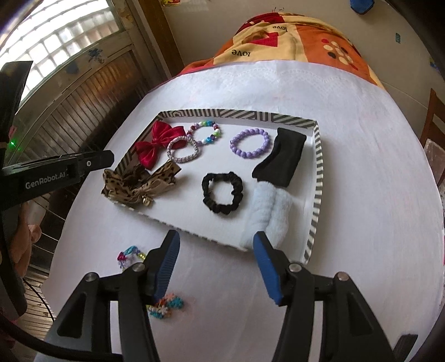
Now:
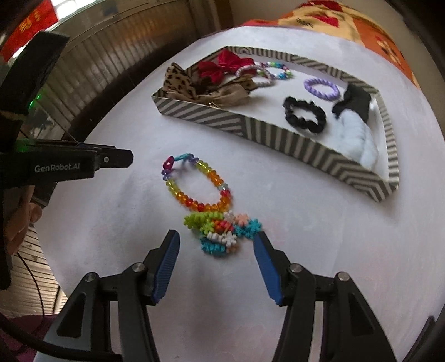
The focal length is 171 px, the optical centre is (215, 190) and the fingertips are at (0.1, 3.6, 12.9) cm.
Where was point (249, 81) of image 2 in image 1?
[171, 166]
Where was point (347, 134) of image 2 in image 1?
[252, 218]
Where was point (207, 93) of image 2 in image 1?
[140, 185]
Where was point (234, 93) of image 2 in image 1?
[157, 186]
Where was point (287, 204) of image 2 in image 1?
[202, 284]
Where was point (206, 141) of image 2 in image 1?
[144, 233]
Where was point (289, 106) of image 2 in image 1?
[207, 186]
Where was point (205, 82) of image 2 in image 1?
[139, 171]
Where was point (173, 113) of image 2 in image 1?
[120, 207]
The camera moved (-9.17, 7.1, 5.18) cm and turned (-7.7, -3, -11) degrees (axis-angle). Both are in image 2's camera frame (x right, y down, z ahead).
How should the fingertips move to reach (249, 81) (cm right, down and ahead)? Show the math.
In image 1: (171, 166)
Lens distortion: too large to triangulate
Depth by eye ≈ 20.6 cm
Right of the camera ≈ 4.9 cm
Down from the camera ≈ -15.7 cm
From the fingertips = (right, down, depth) − fingertips = (4.9, -15.7, 20.6) − (0.1, 3.6, 12.9) = (4.8, -19.3, 7.7) cm
Would the fingertips close on that exact spot? no
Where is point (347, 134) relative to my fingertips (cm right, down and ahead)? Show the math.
In image 1: (252, 218)
Lens distortion: too large to triangulate
Depth by eye ≈ 13.0 cm
Right of the camera ≈ 13.8 cm
Down from the camera ≈ -5.7 cm
From the fingertips = (right, down, depth) − fingertips = (13.8, -5.7, 13.0) − (0.1, 3.6, 12.9) = (13.7, -9.3, 0.1) cm
Would the fingertips close on that exact spot? no
